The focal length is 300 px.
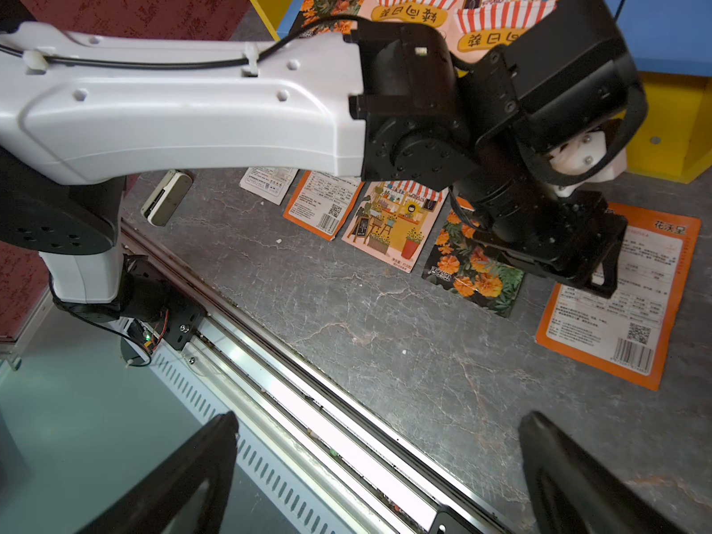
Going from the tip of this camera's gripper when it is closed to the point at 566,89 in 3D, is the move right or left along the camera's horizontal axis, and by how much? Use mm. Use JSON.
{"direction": "right", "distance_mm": 109}

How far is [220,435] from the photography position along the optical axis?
9.0 cm

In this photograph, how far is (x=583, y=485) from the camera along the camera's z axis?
0.06 m

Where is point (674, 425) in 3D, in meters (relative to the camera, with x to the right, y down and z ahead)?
(0.298, 0.138, 0.265)

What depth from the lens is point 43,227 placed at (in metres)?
0.20

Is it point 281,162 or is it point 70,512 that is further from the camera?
point 70,512

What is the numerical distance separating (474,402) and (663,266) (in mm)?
239

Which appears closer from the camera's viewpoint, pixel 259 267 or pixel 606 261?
pixel 606 261

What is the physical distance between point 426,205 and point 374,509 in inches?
13.70

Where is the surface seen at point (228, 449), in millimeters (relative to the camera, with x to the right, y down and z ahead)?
(-38, 52, 94)

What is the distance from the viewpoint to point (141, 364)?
51.1 cm

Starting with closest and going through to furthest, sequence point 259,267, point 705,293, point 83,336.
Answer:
1. point 705,293
2. point 259,267
3. point 83,336

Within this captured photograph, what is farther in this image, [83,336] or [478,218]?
[83,336]

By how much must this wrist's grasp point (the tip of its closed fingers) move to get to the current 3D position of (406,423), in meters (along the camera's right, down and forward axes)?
(0.054, 0.121, 0.255)

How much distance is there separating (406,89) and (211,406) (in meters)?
0.46

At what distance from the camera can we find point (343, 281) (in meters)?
0.42

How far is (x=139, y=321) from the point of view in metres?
0.50

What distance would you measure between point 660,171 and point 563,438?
0.39 meters

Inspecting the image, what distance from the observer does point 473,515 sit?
0.996 ft

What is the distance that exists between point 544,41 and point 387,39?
3.45 inches

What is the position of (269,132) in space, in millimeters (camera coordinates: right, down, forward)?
(-48, -70, 168)

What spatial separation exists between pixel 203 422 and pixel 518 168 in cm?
49.1

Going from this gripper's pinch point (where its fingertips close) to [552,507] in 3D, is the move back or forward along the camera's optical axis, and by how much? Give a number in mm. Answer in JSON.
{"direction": "back", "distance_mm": 19}

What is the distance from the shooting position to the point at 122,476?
47.0 cm

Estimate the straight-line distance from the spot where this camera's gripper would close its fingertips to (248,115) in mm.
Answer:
151

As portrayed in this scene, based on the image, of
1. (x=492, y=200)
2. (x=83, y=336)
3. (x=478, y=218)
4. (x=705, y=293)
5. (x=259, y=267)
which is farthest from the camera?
(x=83, y=336)

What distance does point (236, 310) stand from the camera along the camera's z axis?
1.575 feet
